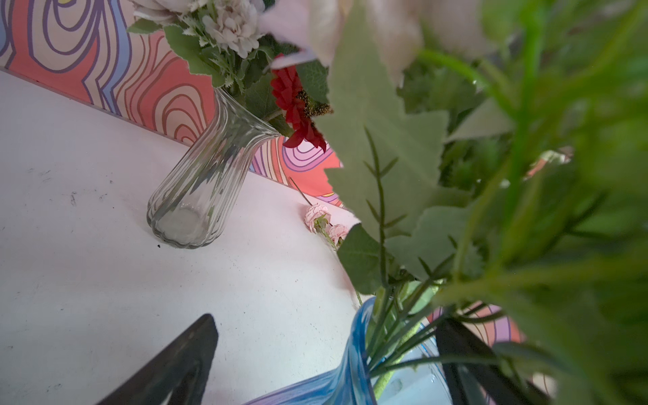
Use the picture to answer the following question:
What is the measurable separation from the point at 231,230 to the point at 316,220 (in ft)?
0.753

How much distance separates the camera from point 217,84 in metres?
0.197

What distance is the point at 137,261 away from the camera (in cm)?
27.2

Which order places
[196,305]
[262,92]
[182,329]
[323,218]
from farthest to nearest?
[323,218]
[196,305]
[182,329]
[262,92]

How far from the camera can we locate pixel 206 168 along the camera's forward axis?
10.99 inches

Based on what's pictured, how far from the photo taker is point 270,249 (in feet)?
1.451

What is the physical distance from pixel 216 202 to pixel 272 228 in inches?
7.68

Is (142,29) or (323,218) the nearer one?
(142,29)

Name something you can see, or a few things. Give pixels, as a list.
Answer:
- clear glass vase (207,175)

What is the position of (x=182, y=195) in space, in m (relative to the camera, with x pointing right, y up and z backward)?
(-0.184, 0.004, -0.292)

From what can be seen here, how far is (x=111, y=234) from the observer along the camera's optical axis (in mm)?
273

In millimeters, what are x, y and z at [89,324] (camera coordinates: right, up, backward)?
(-219, -109, -210)

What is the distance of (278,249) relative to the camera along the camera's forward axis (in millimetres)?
457

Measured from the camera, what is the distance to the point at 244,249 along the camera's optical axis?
39.8 centimetres

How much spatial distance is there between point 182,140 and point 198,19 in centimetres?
42.1

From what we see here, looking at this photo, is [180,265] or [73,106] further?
[73,106]

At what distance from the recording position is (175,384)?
0.237ft

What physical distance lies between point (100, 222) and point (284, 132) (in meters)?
0.247
